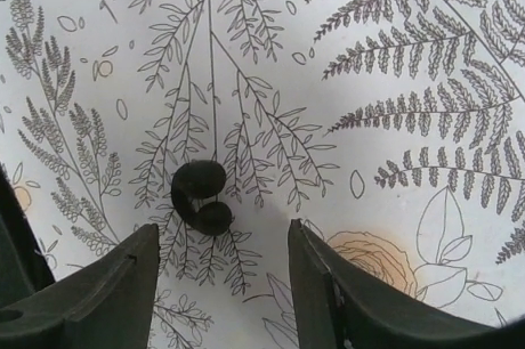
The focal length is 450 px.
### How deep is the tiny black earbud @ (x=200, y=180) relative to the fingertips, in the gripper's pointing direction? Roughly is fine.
2 cm

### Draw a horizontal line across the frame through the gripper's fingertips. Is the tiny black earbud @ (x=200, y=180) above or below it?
above

